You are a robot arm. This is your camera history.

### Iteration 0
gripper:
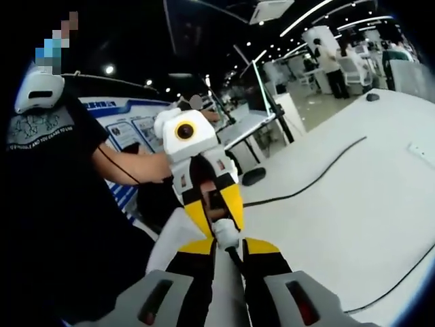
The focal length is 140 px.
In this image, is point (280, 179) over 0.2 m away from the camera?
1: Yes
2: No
1
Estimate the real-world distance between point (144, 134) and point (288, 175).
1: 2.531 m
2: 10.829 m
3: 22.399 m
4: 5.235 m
1
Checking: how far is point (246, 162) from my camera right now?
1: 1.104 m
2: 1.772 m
2
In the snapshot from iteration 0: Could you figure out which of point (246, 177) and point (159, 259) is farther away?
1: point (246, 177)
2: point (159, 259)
1
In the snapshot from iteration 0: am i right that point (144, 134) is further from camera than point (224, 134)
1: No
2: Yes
2

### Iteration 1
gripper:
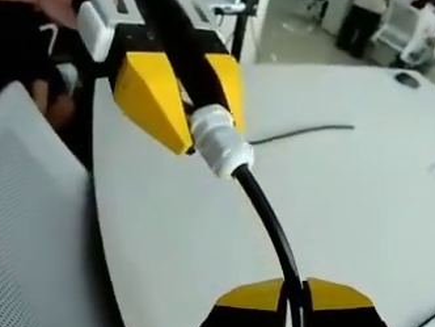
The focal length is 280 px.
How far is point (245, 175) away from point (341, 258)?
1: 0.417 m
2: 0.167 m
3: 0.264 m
3
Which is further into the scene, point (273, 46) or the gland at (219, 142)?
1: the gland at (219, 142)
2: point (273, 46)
2
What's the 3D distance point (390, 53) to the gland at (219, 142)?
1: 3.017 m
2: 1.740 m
1
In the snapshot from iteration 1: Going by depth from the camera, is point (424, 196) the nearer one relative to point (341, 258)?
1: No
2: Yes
1
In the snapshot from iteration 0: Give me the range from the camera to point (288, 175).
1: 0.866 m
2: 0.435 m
2
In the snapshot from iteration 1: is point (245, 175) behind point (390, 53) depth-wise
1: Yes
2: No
2
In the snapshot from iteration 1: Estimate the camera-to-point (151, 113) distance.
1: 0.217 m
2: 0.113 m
2
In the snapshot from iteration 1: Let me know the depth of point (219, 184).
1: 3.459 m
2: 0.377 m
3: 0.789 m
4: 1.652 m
2
